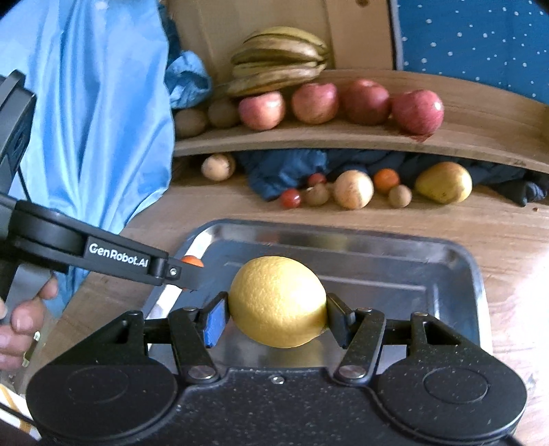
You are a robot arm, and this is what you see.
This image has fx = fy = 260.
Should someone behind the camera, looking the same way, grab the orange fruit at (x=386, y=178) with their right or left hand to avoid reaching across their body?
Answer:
Right
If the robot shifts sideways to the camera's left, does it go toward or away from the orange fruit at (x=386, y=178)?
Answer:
Away from
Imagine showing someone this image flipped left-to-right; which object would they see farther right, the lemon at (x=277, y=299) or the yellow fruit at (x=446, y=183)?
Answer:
The lemon
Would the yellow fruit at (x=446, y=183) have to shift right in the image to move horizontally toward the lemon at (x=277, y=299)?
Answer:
No
